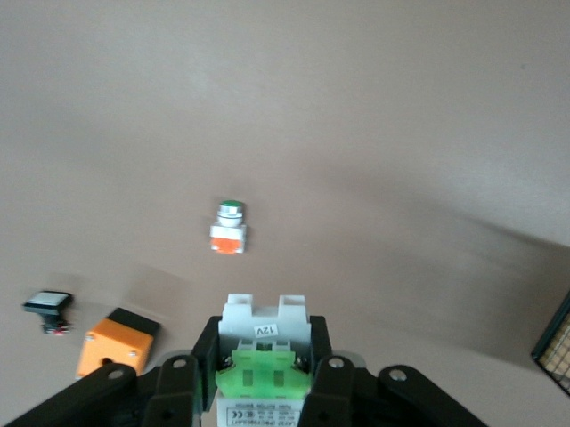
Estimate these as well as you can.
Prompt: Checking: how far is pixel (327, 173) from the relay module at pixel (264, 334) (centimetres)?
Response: It's about 30.5 centimetres.

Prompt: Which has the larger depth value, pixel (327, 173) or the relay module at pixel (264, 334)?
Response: Pixel (327, 173).

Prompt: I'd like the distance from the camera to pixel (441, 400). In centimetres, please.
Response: It's about 9.6 centimetres away.

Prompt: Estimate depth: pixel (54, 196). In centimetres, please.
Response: Close to 45.7 centimetres.

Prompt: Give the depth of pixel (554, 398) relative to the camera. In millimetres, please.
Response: The camera is 473 millimetres from pixel (554, 398).

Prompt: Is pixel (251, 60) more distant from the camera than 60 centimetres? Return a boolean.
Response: false

